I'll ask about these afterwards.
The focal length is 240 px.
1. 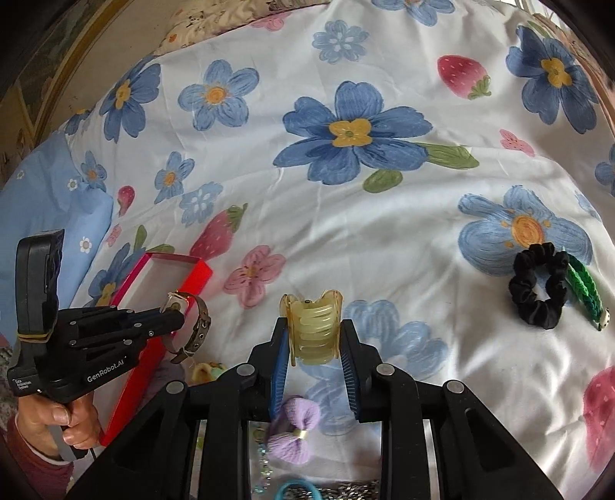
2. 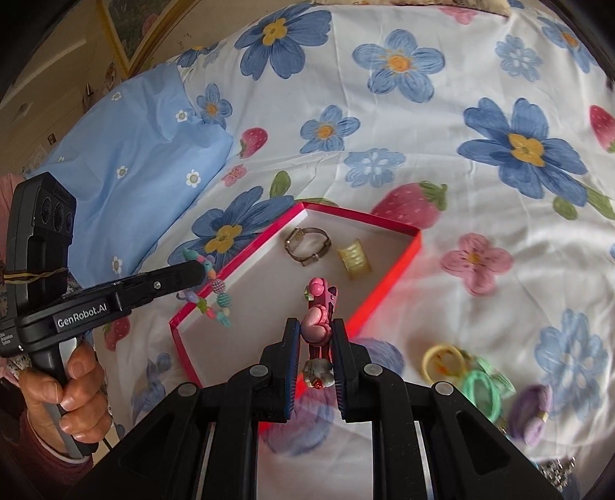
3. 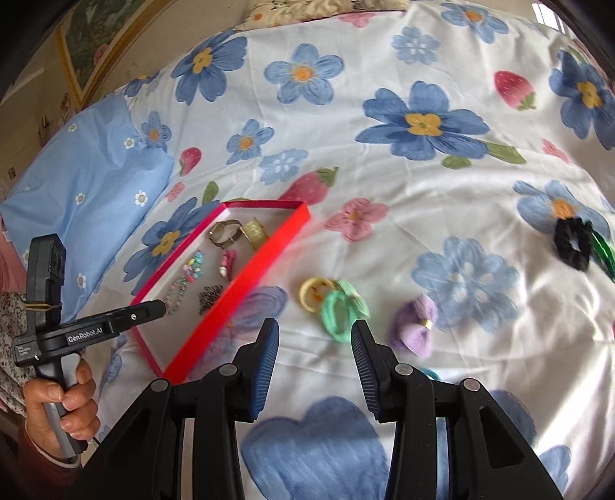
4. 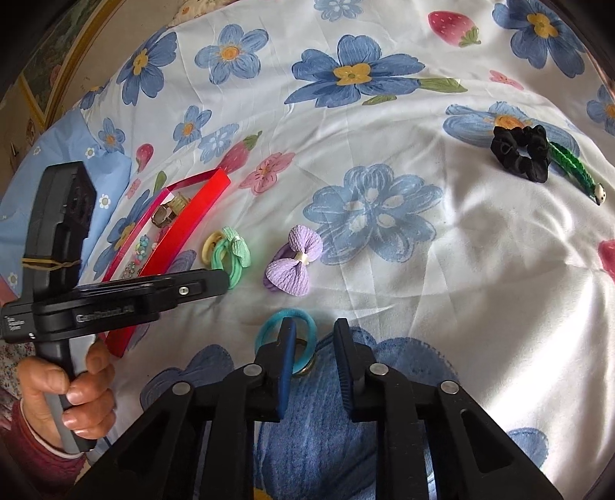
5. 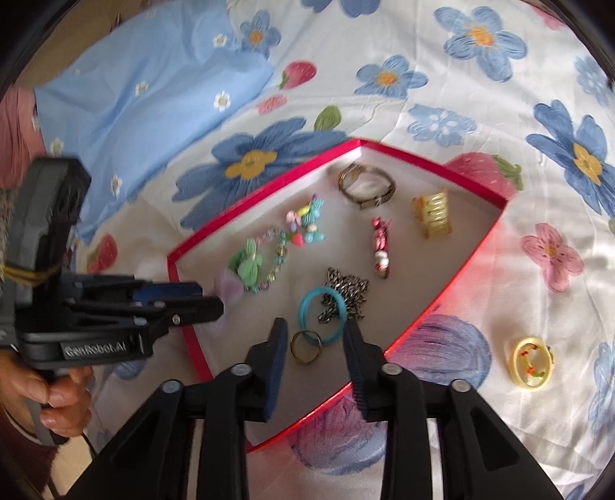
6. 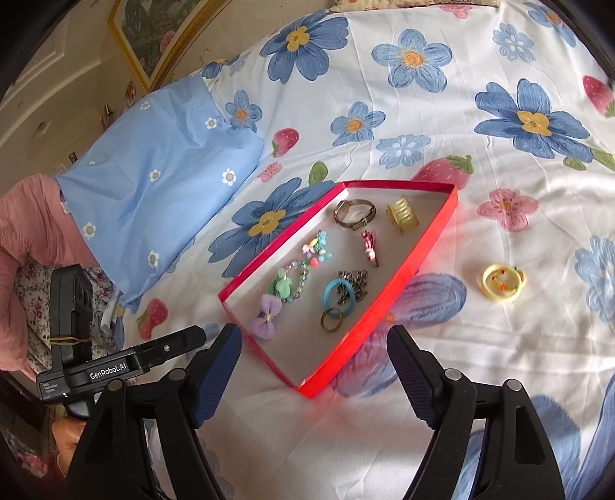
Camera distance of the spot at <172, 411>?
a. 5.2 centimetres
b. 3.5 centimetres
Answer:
a
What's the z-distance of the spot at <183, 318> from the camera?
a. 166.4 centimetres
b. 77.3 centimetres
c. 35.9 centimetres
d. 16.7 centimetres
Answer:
c
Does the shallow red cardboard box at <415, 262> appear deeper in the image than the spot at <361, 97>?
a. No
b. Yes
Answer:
a
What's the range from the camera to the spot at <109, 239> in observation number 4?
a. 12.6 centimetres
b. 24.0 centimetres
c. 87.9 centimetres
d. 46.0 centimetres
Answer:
d
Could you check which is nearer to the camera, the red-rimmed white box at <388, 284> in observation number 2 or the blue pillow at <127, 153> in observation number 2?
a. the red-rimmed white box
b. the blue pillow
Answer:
a
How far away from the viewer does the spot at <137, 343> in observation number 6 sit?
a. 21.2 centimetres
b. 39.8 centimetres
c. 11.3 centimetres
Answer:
b
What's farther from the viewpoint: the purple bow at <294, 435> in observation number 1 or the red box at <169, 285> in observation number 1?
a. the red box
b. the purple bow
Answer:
a
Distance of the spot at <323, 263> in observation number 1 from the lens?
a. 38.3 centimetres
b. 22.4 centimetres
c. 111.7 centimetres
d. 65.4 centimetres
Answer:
b
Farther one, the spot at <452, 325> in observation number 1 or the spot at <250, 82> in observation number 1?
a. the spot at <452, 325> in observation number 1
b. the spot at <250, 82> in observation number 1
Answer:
b
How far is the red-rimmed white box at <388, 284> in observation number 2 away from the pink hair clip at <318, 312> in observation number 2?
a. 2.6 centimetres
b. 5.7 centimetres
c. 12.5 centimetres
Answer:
c
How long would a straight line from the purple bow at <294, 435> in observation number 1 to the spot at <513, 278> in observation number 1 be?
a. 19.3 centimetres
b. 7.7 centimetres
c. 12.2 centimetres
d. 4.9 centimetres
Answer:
a
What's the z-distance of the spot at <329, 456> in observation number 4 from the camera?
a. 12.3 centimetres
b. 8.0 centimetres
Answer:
b
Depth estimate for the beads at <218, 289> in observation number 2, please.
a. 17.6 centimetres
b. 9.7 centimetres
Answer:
a
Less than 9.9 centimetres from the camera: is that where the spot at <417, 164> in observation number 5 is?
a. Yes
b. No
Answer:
b
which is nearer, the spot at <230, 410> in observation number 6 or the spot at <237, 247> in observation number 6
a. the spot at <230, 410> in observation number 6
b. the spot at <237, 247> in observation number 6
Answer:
a
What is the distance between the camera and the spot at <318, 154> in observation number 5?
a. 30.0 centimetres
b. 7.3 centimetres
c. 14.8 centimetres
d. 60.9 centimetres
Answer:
a
